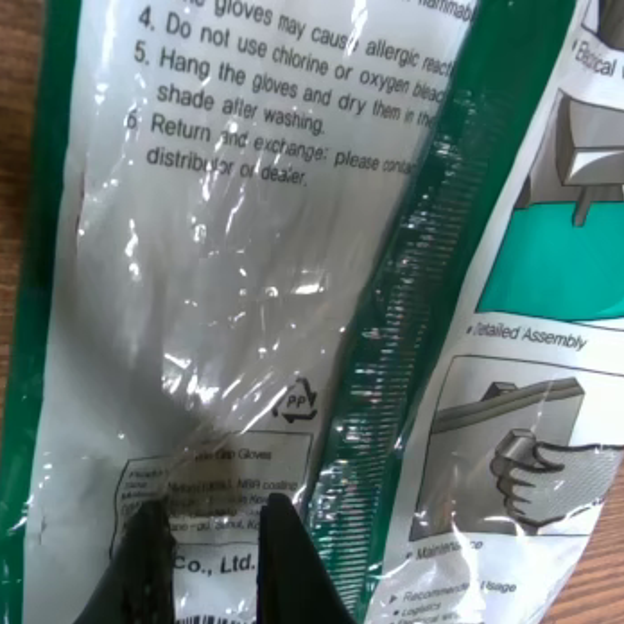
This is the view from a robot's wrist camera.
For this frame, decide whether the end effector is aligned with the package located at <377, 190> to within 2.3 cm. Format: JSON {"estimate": false}
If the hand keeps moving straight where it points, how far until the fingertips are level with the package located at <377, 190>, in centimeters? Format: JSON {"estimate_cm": 1.7}
